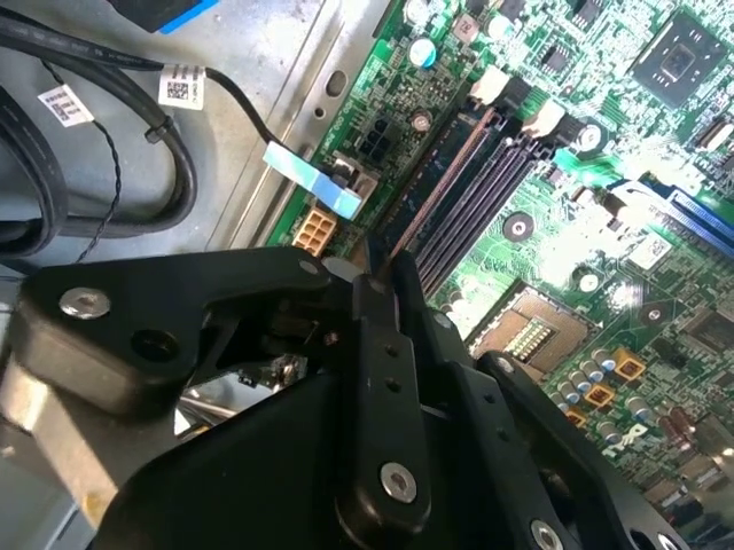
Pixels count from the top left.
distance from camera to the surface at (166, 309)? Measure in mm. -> 76
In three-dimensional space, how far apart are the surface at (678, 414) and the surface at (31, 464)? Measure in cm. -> 24.9
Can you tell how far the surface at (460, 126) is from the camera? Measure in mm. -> 143
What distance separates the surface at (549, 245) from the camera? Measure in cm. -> 17.7
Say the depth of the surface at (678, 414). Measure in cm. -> 21.3
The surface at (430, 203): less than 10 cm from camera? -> no
